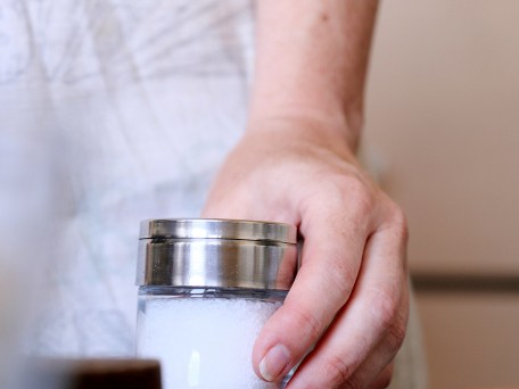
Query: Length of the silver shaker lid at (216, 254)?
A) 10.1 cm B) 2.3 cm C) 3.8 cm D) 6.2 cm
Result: D) 6.2 cm
